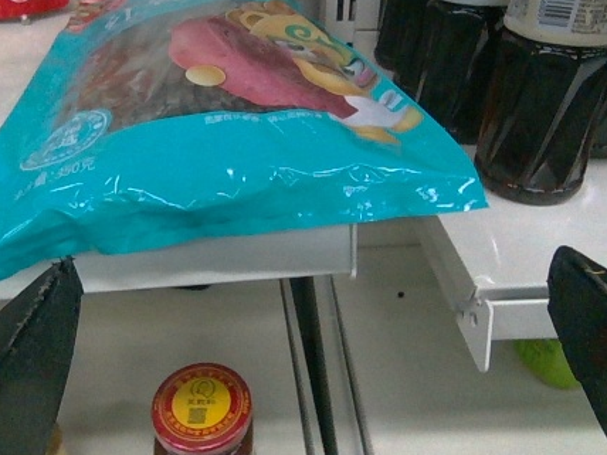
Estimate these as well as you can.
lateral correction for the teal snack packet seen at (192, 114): 3.7 centimeters left
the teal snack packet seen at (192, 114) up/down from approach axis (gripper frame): 3.6 centimeters down
